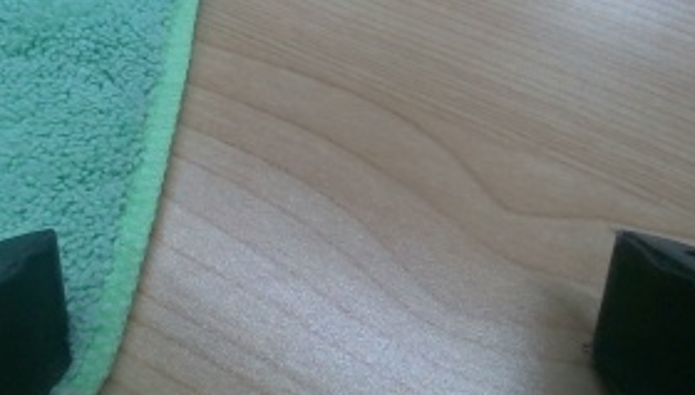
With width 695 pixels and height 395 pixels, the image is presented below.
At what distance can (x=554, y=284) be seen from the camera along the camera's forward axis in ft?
0.359

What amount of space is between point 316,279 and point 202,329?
0.023 m

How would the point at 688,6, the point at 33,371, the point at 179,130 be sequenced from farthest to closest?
the point at 688,6 > the point at 179,130 > the point at 33,371

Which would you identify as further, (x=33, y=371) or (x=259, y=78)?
(x=259, y=78)

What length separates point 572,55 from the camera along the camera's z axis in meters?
0.136

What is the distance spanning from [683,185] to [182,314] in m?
0.107

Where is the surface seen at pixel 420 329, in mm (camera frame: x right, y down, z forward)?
(13, 25, 102)

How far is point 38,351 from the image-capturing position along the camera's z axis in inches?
2.77

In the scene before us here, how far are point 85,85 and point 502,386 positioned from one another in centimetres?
10.0

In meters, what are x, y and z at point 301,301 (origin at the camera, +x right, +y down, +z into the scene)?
(-0.009, 0.020, 0.101)

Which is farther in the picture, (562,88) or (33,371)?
(562,88)

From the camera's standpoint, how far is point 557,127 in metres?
0.126

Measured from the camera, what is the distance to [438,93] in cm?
12.8

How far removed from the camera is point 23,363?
0.220ft

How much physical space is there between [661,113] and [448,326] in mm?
73

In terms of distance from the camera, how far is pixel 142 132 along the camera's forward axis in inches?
4.46

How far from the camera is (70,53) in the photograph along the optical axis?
0.355ft

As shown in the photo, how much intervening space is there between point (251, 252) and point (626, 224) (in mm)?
77

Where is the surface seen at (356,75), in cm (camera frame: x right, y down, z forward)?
(0.2, -2.8, 12.7)

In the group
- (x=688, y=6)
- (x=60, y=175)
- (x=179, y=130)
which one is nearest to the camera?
(x=60, y=175)

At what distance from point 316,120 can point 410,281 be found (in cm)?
4.1

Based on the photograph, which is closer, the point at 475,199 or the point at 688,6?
the point at 475,199

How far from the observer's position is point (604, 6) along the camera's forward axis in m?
0.145
